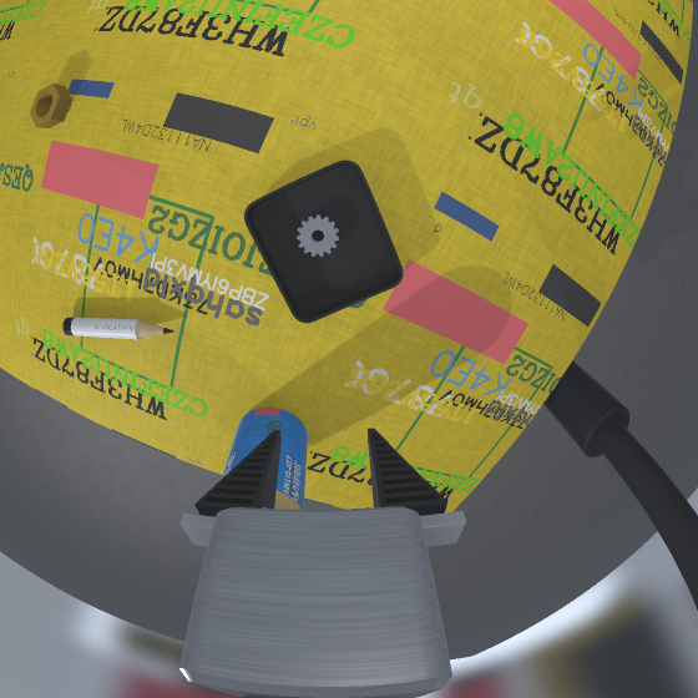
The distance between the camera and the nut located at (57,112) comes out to 6.5 in.
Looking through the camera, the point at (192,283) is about 10.4 in away.
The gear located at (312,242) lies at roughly 9.6 in from the camera.
